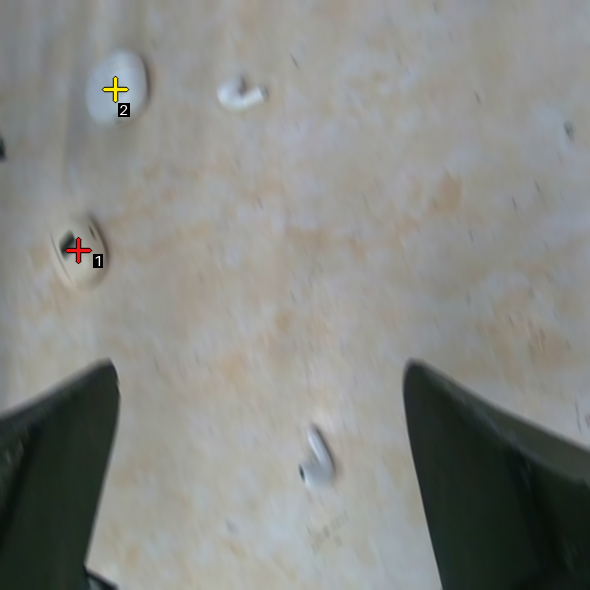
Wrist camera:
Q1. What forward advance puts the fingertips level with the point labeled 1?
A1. Roughly 0.199 m.

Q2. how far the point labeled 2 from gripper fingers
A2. 0.299 m, roughly.

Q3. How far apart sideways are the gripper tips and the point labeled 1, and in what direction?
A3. It comes to 0.141 m to the left.

